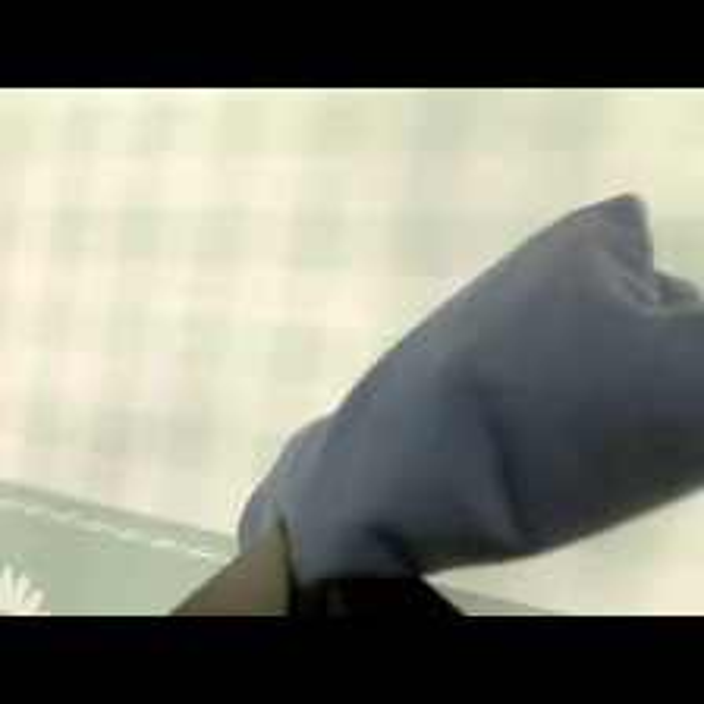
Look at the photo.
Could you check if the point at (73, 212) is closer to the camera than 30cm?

no

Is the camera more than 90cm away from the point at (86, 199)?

no

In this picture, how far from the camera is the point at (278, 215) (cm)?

Roughly 52.4cm from the viewpoint.

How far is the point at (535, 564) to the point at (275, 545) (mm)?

Somewhere around 323mm.

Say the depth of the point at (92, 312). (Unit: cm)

That's 60.3cm.

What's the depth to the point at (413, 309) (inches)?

Its depth is about 18.8in.

